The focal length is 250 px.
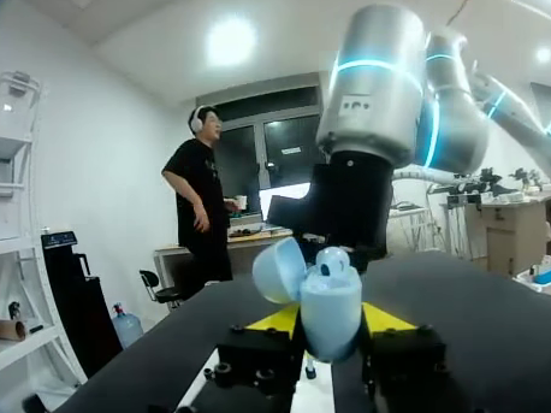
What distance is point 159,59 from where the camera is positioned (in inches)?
79.12

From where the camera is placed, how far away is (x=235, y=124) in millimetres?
3050

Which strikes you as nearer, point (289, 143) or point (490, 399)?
point (490, 399)

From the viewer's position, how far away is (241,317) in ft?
1.433

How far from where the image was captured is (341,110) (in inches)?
7.91

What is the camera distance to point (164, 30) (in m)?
1.653

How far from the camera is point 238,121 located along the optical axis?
9.959 feet

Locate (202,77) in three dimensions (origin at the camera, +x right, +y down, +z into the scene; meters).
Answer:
(-0.881, -1.415, 2.510)

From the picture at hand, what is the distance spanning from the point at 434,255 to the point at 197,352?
1.930 feet

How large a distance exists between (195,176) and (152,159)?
1.454 m

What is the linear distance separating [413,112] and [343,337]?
19.2 centimetres

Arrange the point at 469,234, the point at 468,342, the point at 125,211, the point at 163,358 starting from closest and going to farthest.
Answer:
the point at 468,342 → the point at 163,358 → the point at 469,234 → the point at 125,211

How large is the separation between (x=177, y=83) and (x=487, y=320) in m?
3.102

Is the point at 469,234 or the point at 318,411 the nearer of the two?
the point at 318,411

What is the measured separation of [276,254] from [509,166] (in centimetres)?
351.4

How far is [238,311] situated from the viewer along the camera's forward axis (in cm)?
47.1

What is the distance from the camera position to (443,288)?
35.4 cm

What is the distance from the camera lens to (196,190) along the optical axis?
4.486ft

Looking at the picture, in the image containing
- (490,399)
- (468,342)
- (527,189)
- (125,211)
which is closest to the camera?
(490,399)

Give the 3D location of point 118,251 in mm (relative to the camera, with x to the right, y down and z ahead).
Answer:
(-1348, 353, 1817)

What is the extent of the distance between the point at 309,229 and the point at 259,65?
2.724m

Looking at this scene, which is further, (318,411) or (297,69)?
(297,69)

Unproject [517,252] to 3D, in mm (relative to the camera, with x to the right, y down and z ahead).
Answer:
(1496, 296, 1024)
